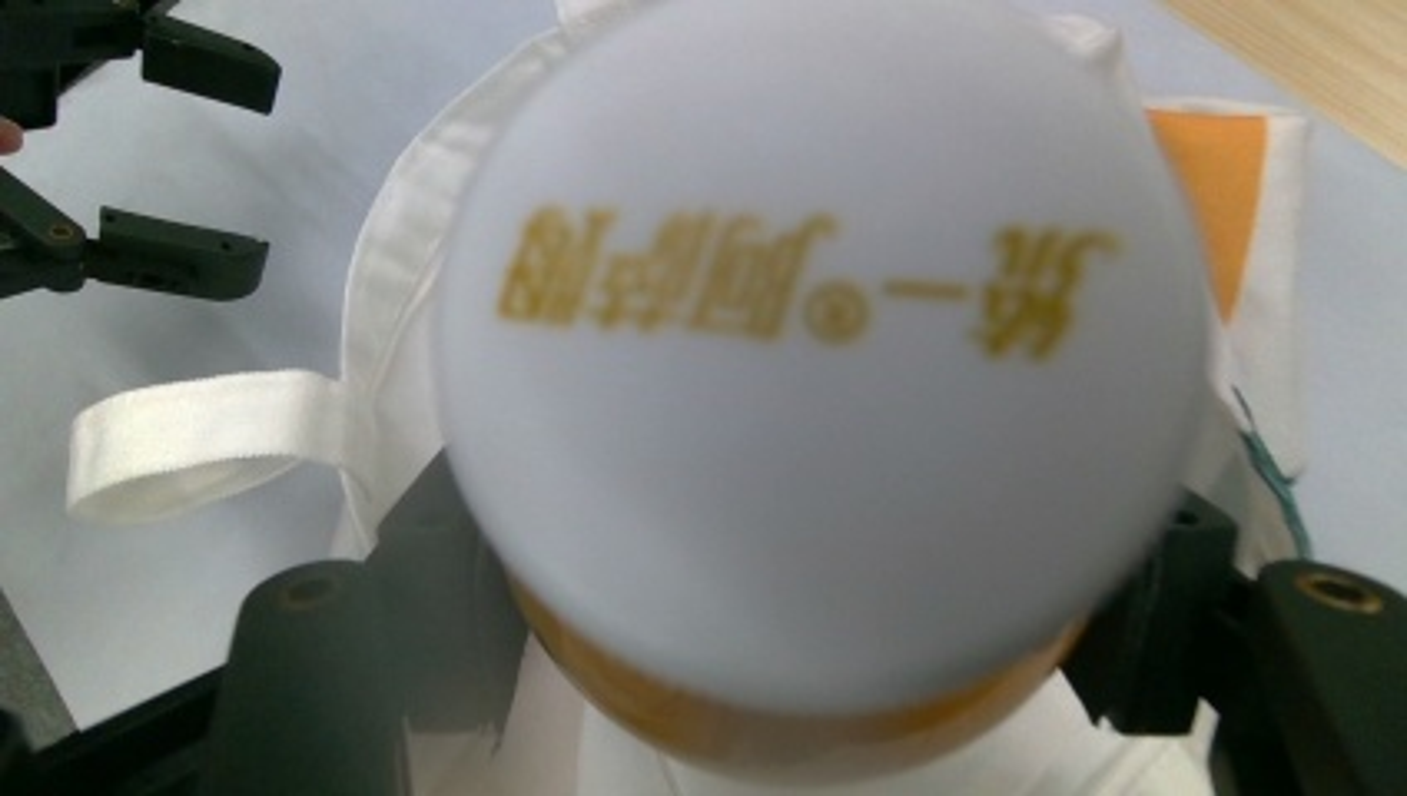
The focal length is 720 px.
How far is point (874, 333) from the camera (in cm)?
6.0
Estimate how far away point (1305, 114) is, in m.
0.269
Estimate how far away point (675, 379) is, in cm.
6.2
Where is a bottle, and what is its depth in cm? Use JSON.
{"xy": [821, 356], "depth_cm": 6.0}
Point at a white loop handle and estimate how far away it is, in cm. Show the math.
Position in the image: (194, 439)
Edge pixels: (71, 466), (342, 421)
Size in the image = √((342 − 71)² + (466 − 421)²) = 275 px
Physical size ≈ 6.9 cm
Depth = focal length × physical size / size in the image = 720 × 6.9 / 275 = 18.1 cm
